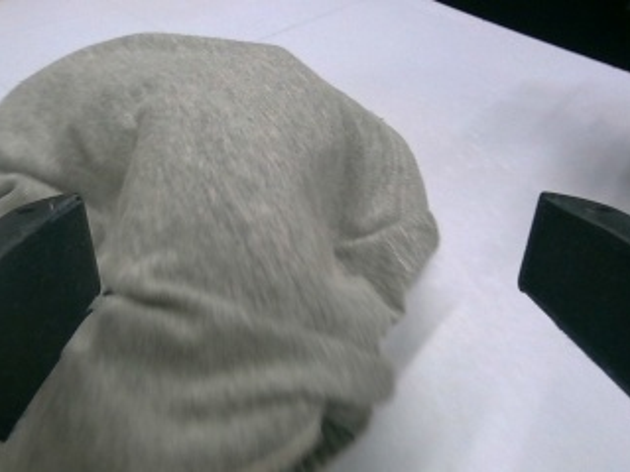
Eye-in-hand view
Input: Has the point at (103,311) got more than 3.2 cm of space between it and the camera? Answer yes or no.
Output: Yes.
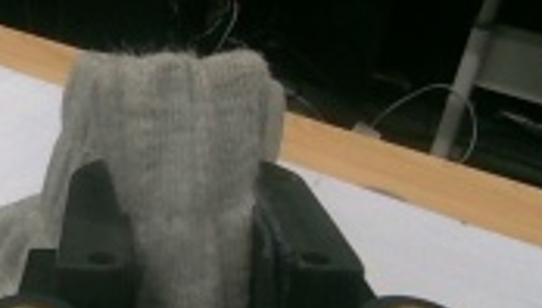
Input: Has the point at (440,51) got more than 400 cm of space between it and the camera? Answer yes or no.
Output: No.
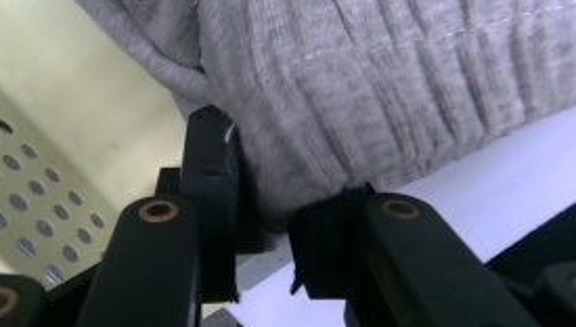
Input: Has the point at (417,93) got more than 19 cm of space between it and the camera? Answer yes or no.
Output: No.
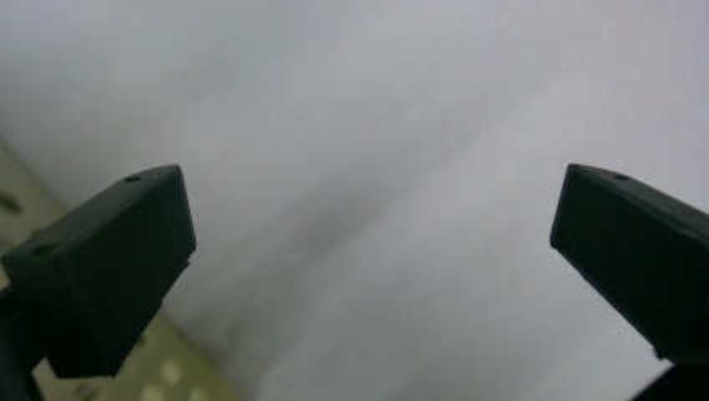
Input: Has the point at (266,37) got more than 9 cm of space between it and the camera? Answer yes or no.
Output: Yes.
